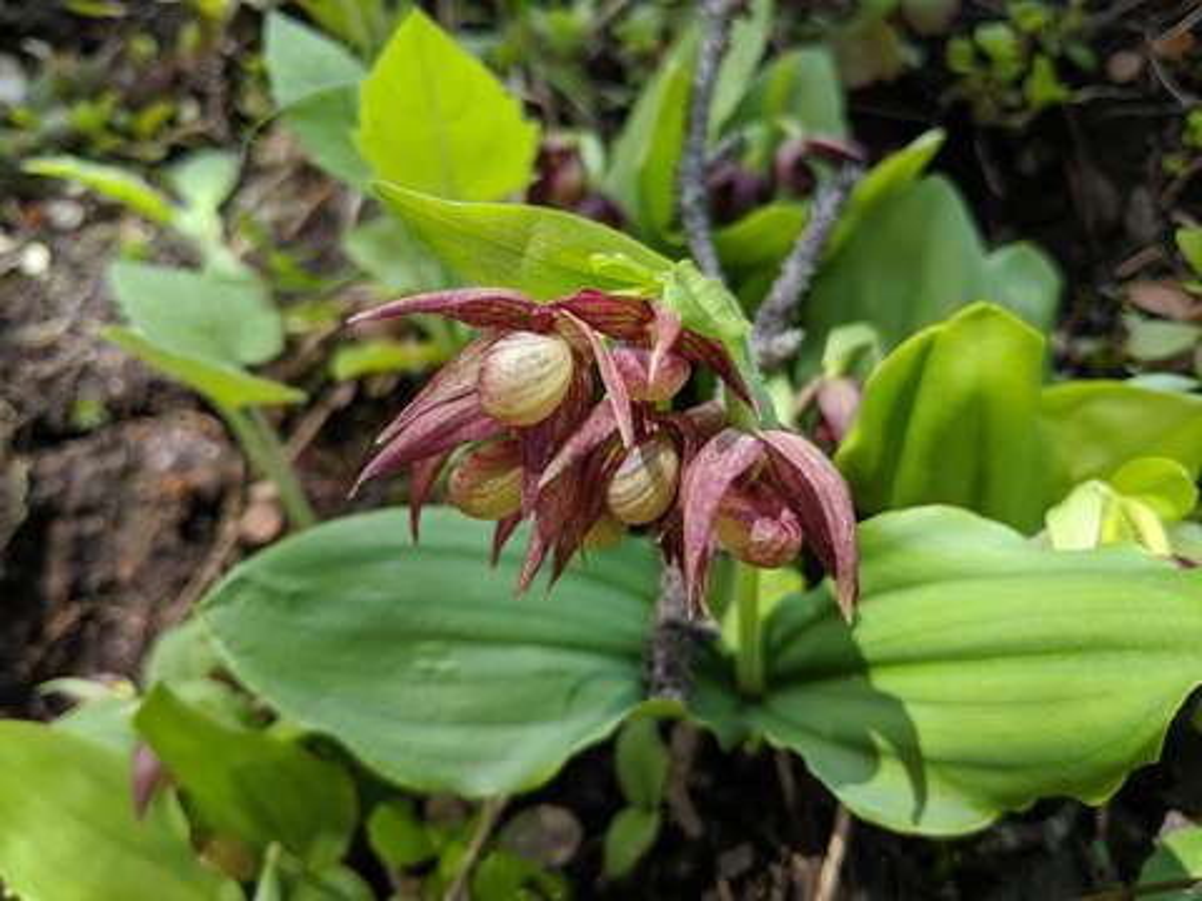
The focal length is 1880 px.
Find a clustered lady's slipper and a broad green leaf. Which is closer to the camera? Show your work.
Clustered lady's slipper: at (609, 439), depth ~ 19.7 cm
Broad green leaf: at (434, 646), depth ~ 24.8 cm
Comparison: 19.7 < 24.8
Answer: clustered lady's slipper
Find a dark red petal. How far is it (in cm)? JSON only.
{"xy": [464, 309], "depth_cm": 19.4}
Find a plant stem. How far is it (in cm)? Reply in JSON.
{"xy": [749, 629], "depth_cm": 24.0}
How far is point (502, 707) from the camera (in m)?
0.24
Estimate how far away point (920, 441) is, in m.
0.24
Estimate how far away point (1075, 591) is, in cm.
21.4
